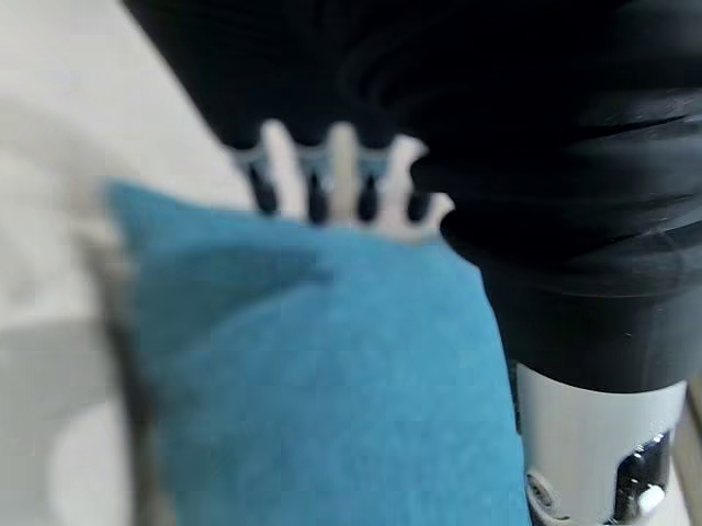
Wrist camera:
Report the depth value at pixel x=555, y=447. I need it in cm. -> About 8.1 cm.
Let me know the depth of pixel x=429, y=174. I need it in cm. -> About 7.0 cm.
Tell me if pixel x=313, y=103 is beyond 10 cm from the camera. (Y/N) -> N.
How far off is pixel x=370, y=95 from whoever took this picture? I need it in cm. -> About 6.8 cm.
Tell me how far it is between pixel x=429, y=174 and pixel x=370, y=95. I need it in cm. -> About 1.9 cm.
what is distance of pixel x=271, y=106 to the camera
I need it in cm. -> About 8.7 cm.
